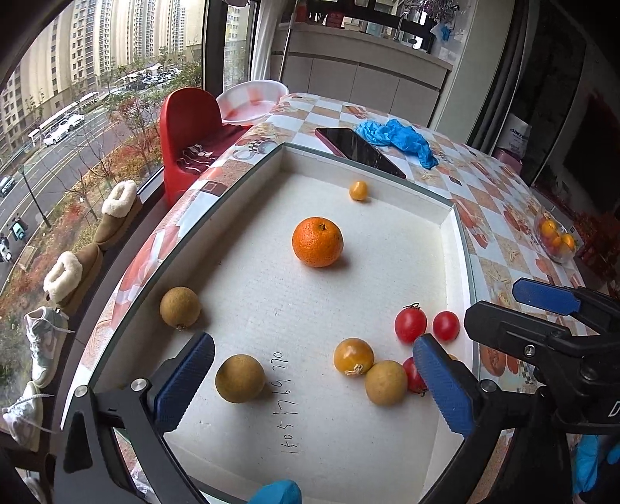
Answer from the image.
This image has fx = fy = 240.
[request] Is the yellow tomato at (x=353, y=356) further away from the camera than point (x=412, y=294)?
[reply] no
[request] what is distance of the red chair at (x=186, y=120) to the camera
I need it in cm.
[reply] 65.7 cm
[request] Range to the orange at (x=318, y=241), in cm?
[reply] 16.2 cm
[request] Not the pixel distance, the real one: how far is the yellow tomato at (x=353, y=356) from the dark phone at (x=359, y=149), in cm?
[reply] 30.4 cm
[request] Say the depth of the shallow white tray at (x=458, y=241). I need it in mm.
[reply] 199 mm
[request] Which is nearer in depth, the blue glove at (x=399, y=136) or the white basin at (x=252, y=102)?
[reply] the blue glove
